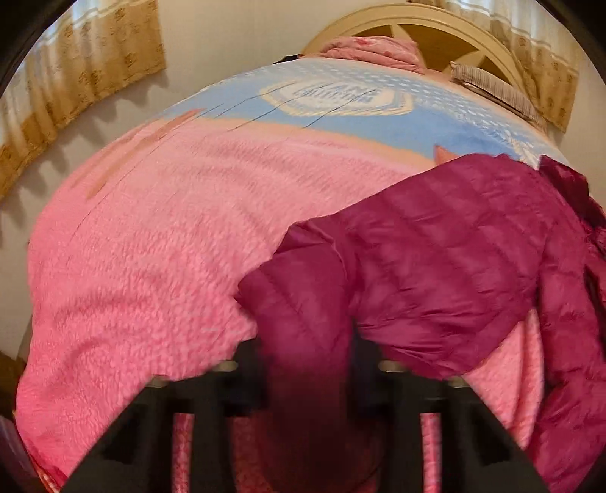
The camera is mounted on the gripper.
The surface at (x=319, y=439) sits 80 mm from the camera.
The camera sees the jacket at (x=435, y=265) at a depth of 138 mm.
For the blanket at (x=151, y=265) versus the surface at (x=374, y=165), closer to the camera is the blanket at (x=151, y=265).
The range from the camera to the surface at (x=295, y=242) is 142 mm.
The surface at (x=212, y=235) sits 170 mm from the camera.
